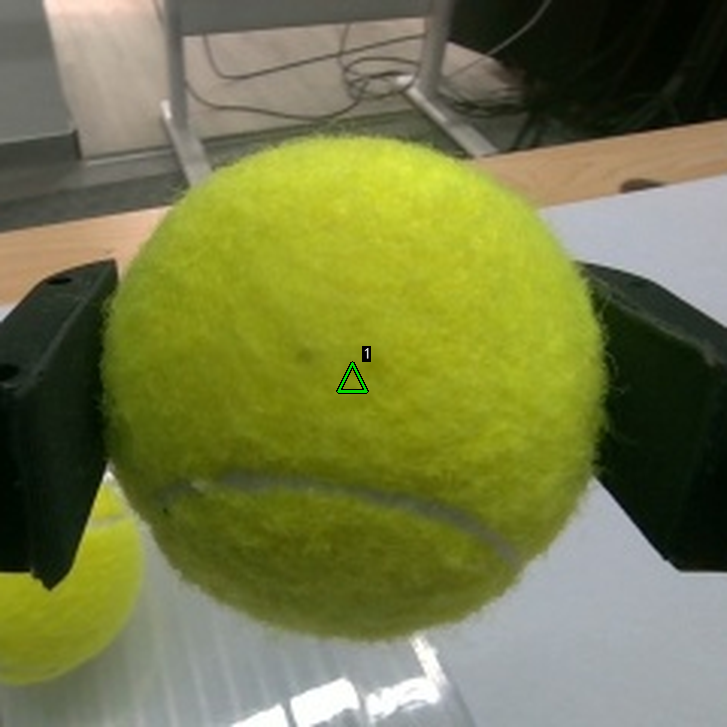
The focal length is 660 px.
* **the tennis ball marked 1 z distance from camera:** 2.3 inches
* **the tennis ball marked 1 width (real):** 2.2 inches
